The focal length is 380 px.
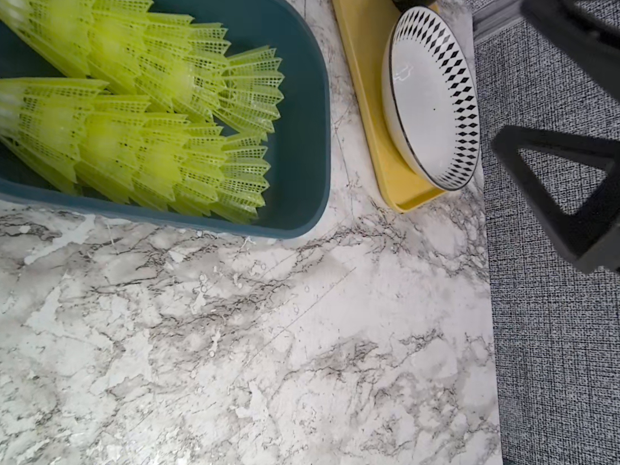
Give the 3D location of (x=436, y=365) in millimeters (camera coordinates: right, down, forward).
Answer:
(159, 161, 490)

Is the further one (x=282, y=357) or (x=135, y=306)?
(x=282, y=357)

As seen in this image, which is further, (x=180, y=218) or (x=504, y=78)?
(x=504, y=78)

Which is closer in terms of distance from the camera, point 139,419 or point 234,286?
point 139,419

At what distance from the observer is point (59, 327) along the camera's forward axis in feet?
0.68

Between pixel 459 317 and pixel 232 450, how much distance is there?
381 millimetres

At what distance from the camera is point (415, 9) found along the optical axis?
477 mm

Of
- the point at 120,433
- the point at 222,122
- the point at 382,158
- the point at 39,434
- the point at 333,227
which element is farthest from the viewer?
the point at 382,158

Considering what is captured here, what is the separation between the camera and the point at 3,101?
0.601ft

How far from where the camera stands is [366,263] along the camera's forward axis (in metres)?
0.42

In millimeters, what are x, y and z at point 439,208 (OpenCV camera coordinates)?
(172, -27, 542)

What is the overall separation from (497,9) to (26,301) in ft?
2.64

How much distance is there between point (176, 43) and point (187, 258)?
0.13 meters

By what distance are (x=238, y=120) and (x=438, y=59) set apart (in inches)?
13.88

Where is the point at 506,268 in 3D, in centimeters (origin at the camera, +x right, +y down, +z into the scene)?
(32.9, 6.1, 68.2)

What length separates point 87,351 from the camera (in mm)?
217

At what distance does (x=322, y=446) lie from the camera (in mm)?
339

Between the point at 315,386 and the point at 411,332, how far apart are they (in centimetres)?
16.5

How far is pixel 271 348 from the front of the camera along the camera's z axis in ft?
1.03

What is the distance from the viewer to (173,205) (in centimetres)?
23.6

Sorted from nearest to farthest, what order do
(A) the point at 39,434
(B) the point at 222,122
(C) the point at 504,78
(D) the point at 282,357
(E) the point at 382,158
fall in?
(A) the point at 39,434 < (B) the point at 222,122 < (D) the point at 282,357 < (E) the point at 382,158 < (C) the point at 504,78

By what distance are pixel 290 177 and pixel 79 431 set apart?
0.23m

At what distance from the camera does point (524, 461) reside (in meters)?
0.63
